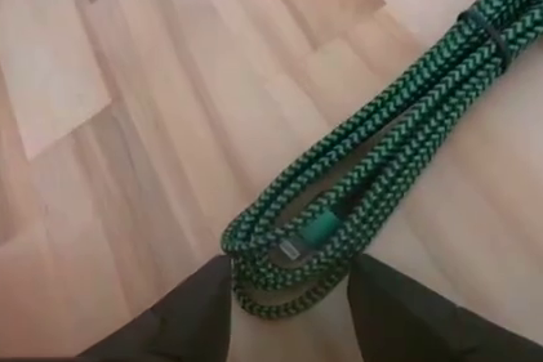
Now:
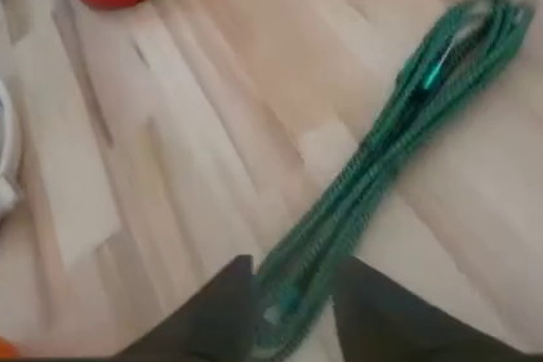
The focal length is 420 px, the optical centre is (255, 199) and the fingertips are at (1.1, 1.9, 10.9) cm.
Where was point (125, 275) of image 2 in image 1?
[117, 168]
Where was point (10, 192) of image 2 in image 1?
out of view
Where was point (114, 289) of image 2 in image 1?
[100, 186]
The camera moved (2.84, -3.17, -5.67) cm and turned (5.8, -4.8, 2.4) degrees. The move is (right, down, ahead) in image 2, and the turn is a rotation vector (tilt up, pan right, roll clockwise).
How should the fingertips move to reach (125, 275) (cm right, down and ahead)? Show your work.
Same point in image 1: (117, 168)
Lens distortion: small
With the camera's turn undone = (117, 168) rotated by (-5.8, 4.8, -2.4) degrees = (155, 216)
Disparity in y = 216 - 275 = -59 px
Pixels from centre = 216 - 199 = 17 px
Depth = (focal length * move down - pixels from centre * move ahead) / disparity = (420 * (-3.17) - 17 * (-5.67)) / (-59) = (-1331.4 - (-96.39)) / (-59) = -1235.01 / (-59) = 20.9 cm
Right of the camera = (x - centre x) * depth / focal length = (125 - 255) * 20.9 / 420 = -6.5 cm
Down from the camera = (y - centre y) * depth / focal length = (275 - 199) * 20.9 / 420 = 3.8 cm
From the fingertips = (right, down, depth) - fingertips = (-6.5, 3.8, 20.9) - (1.1, 1.9, 10.9) = (-7.6, 1.9, 10.0) cm
Would closing now pinch that exact spot? no
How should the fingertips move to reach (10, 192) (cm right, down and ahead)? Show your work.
Same point in image 1: out of view, so can't triangulate
Depth ≈ 23.2 cm
Right of the camera = (x - centre x) * depth / focal length = (10 - 255) * 23.2 / 420 = -13.5 cm
Down from the camera = (y - centre y) * depth / focal length = (192 - 199) * 23.2 / 420 = -0.4 cm
From the fingertips = (right, down, depth) - fingertips = (-13.5, -0.4, 23.2) - (1.1, 1.9, 10.9) = (-14.6, -2.3, 12.3) cm
Would closing now pinch that exact spot? no
